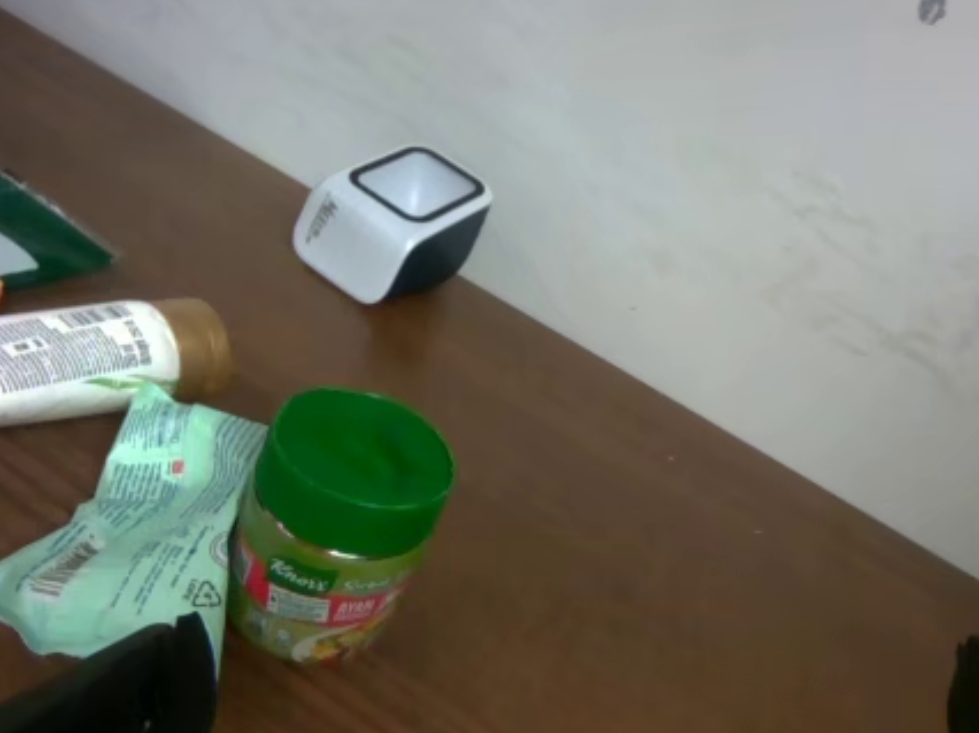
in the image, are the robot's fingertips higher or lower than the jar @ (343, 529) lower
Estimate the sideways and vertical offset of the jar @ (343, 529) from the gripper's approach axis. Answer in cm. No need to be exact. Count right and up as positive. -7, -7
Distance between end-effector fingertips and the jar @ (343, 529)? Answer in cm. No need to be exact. 16
